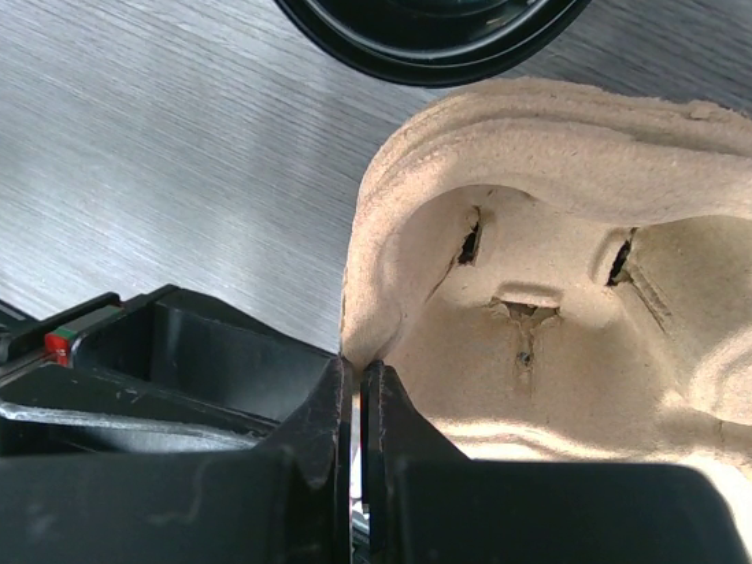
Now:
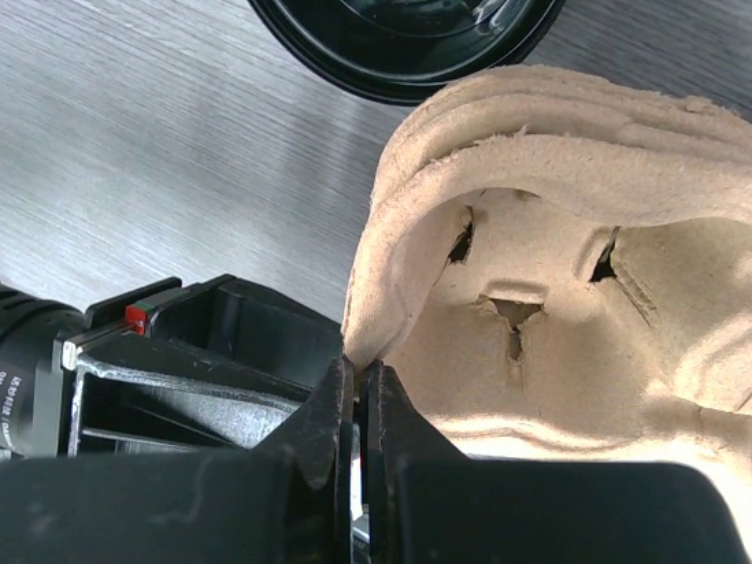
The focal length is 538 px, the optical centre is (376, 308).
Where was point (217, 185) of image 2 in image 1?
[219, 172]
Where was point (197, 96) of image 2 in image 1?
[197, 75]
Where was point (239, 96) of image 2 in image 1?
[241, 74]
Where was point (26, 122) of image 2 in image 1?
[17, 107]
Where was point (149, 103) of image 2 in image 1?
[146, 84]
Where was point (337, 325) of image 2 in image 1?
hidden
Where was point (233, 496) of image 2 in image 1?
on the gripper
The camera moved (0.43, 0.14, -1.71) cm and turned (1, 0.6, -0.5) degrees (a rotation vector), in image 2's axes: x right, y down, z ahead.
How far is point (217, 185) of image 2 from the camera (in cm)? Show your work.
In image 1: (219, 172)
Lens distortion: small
Without the rotation = (219, 172) rotated by (-1, -0.6, 0.5) degrees = (215, 180)
Parallax in y = 180 − 185 = -5 px, too small to triangulate
Estimated depth ≈ 27.4 cm
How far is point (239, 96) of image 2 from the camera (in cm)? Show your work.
In image 1: (241, 74)
Lens distortion: small
Without the rotation = (241, 74) rotated by (-1, -0.6, 0.5) degrees = (238, 83)
Parallax in y = 83 − 96 = -13 px
Pixels from centre = 83 − 308 = -225 px
Depth = (focal length × move down − pixels from centre × move ahead) / parallax = (538 × 0.14 − (-225) × (-1.71)) / (-13) = (75.32 − 384.75) / (-13) = -309.43 / (-13) = 23.8 cm
